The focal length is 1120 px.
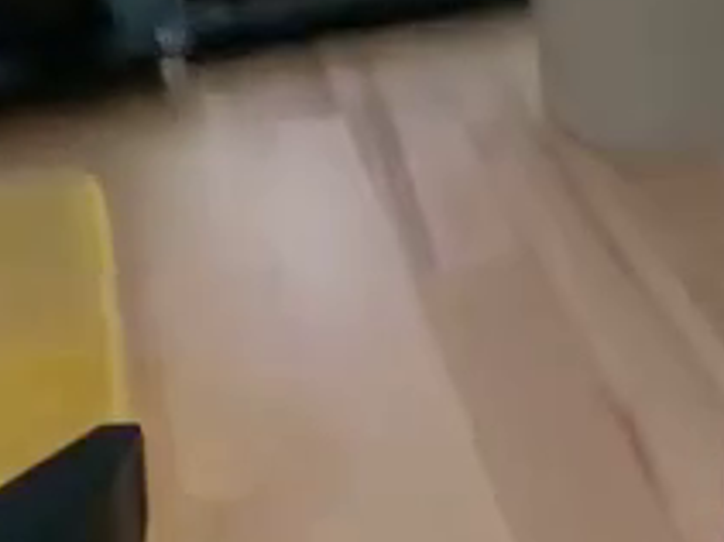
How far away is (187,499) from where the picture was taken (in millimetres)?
348

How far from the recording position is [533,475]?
348mm

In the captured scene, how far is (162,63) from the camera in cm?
50.8

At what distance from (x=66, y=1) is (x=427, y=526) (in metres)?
0.299

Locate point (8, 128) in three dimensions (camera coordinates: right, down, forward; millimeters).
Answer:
(-157, -63, 496)

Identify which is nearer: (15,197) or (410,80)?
(15,197)

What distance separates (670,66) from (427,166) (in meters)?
0.104

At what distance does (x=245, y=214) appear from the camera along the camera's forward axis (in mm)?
445

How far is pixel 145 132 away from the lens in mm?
489

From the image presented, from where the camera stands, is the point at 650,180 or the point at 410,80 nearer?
the point at 650,180

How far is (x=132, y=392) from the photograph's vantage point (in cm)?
38.0

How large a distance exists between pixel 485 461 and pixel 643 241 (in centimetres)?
12.1

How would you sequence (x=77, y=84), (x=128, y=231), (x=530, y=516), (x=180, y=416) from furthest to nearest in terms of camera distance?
(x=77, y=84) > (x=128, y=231) > (x=180, y=416) > (x=530, y=516)

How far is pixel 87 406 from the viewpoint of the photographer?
37.5cm

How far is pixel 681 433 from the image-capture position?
0.357 m

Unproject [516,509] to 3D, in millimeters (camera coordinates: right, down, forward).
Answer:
(47, 73, 339)

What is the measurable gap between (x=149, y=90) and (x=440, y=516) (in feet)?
0.866

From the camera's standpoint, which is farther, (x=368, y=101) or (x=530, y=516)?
(x=368, y=101)

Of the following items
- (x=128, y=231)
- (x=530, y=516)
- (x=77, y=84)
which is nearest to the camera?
(x=530, y=516)

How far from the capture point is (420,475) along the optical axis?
0.350 meters

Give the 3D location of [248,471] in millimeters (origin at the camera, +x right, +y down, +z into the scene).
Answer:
(-36, 64, 354)

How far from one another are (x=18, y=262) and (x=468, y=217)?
0.170 m

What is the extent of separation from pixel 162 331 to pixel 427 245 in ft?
0.344
